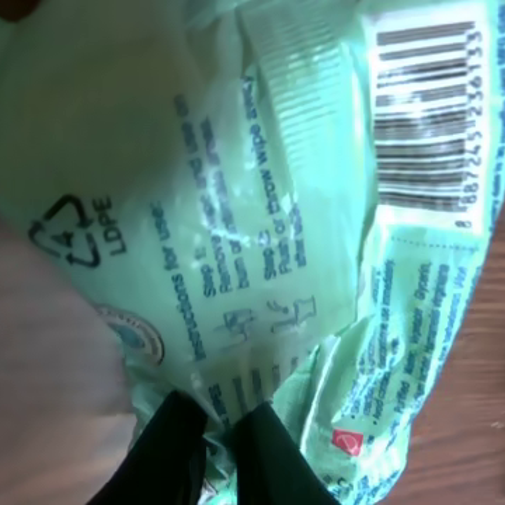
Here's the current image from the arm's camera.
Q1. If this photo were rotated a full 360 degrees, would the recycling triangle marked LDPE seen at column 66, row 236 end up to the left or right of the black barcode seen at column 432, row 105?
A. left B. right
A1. A

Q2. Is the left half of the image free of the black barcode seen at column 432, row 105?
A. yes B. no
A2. A

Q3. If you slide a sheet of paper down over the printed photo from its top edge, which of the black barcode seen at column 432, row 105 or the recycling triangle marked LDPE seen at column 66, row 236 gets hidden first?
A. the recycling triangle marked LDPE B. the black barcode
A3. B

